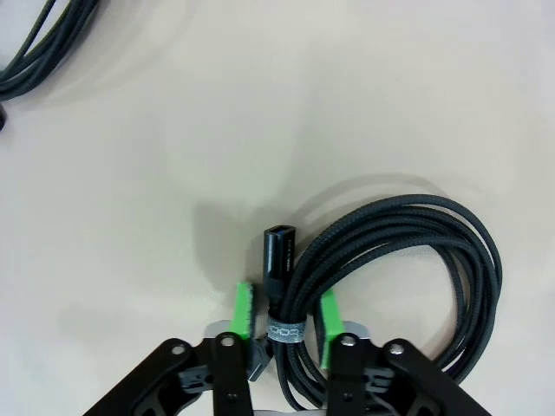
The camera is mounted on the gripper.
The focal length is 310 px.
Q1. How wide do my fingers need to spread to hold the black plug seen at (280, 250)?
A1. ~0.5 inches.

